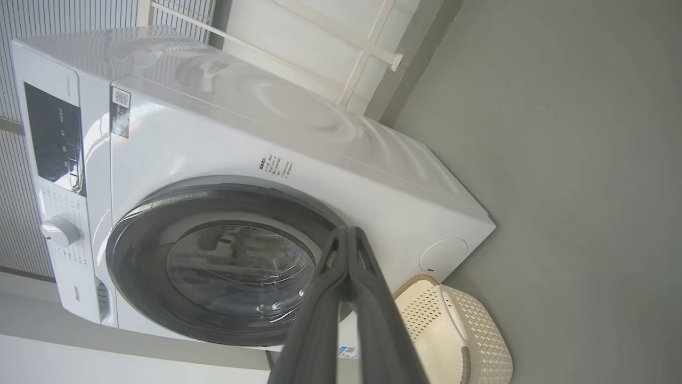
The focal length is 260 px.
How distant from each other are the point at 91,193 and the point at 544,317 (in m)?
0.767

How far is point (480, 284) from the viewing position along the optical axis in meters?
0.550

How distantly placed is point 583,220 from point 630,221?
0.199ft

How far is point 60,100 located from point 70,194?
0.158 meters

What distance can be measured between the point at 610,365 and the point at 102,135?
2.516 ft

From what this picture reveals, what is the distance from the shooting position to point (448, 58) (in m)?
0.952

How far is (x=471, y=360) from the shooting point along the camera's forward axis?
0.412 metres

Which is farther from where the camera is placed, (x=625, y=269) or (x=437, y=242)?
(x=437, y=242)

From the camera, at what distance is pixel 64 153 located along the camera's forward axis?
1.230ft

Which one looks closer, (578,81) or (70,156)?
(70,156)

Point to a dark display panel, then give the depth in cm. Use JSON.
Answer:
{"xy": [53, 139], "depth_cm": 36.4}

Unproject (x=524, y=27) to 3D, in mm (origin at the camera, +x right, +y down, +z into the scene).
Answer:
(483, -484, 655)

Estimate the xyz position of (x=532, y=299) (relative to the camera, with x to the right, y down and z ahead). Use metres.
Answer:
(0.337, 0.152, 0.446)

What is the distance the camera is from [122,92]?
333 mm

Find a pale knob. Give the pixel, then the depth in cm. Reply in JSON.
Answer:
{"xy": [60, 232], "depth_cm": 43.4}

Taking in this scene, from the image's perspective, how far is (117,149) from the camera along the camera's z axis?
371 millimetres

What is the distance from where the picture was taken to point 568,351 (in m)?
0.373

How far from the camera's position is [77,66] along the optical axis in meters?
0.320
